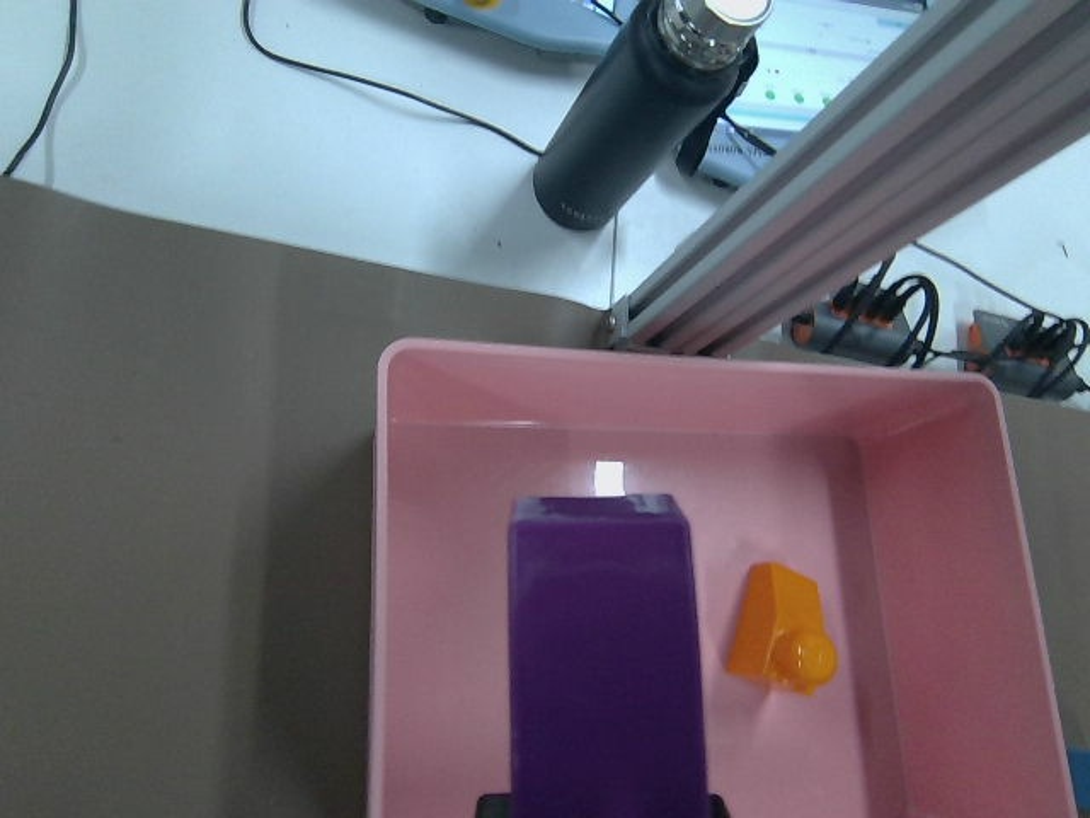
Would you mind estimating how wide the orange block is? Measure in centimetres.
Answer: That'd be about 5.5cm.
